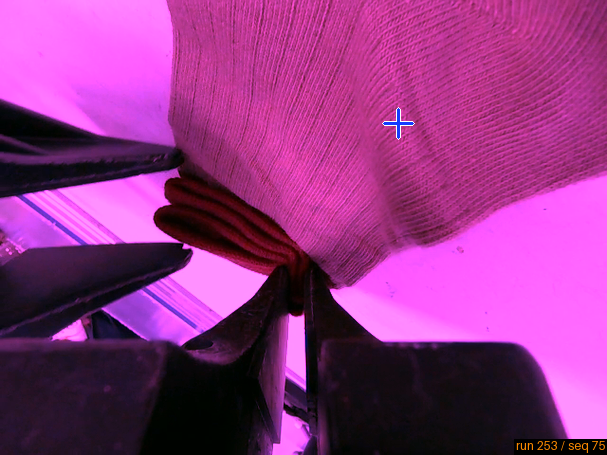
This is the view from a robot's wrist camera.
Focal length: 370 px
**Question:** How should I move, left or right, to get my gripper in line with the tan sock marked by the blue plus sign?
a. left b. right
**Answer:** b

